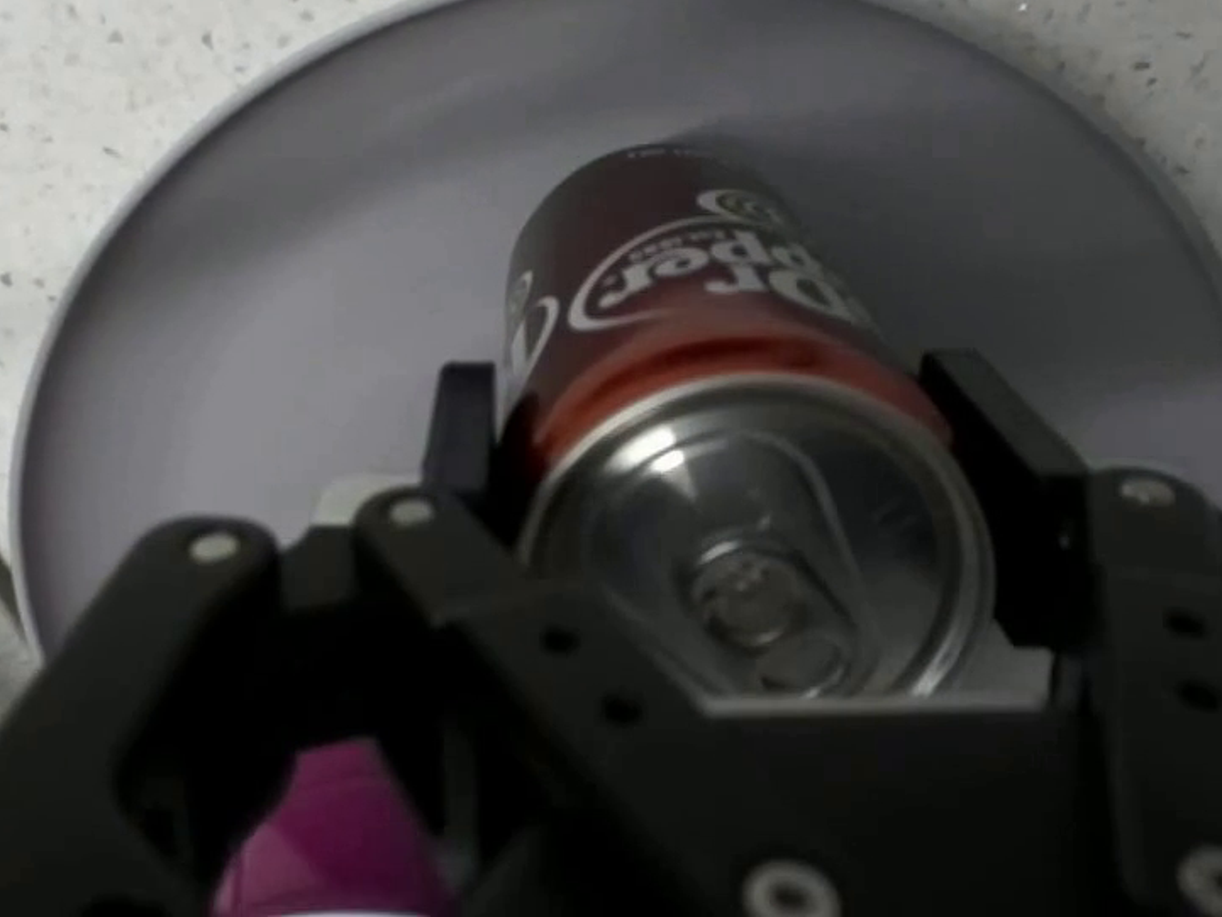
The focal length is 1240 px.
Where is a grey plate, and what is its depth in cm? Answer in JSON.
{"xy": [294, 275], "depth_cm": 25.4}
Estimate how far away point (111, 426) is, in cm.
26.1
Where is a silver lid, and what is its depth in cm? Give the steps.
Position in the image: (761, 512)
Edge pixels: (526, 531), (987, 539)
Size in pixels = √((987 - 526)² + (539 - 531)²) = 461 px
True size ≈ 5.2 cm
Depth = focal length × true size / size in pixels = 1240 × 5.2 / 461 = 14.0 cm
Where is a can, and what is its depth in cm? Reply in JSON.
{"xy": [722, 436], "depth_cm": 13.6}
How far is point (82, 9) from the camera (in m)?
0.237
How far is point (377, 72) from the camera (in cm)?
23.0
